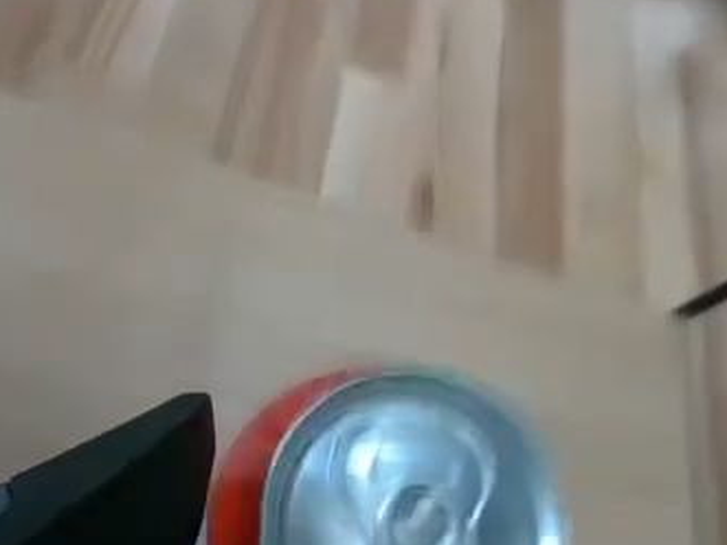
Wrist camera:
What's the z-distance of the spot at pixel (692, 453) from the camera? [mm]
Around 294 mm
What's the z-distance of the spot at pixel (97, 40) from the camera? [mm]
Around 337 mm
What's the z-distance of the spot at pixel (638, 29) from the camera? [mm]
Around 473 mm
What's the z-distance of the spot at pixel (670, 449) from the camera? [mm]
Around 291 mm
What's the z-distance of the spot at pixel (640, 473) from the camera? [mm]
Around 281 mm
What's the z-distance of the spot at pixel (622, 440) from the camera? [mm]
Around 285 mm
